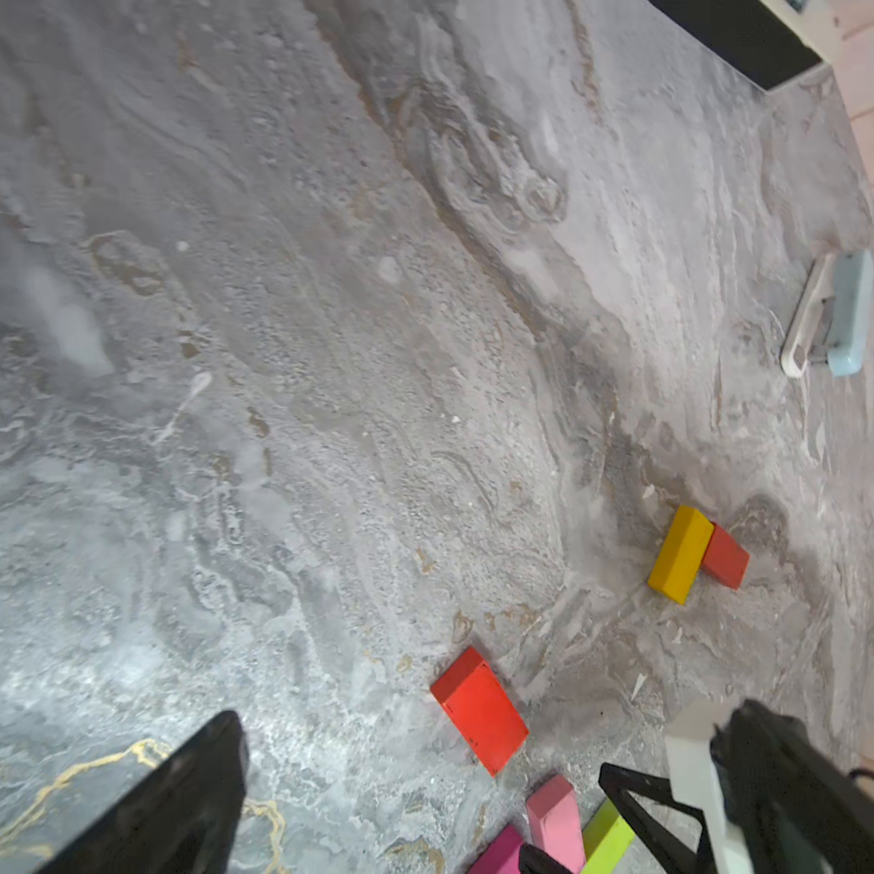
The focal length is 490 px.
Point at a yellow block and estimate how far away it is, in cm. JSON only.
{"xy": [687, 538], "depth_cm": 33.5}
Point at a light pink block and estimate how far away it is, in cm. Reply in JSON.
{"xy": [552, 808], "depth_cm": 28.8}
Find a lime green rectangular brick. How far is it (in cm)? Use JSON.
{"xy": [605, 832], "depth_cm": 32.1}
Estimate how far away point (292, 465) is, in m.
0.199
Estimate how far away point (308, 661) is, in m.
0.211
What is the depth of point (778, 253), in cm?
38.4
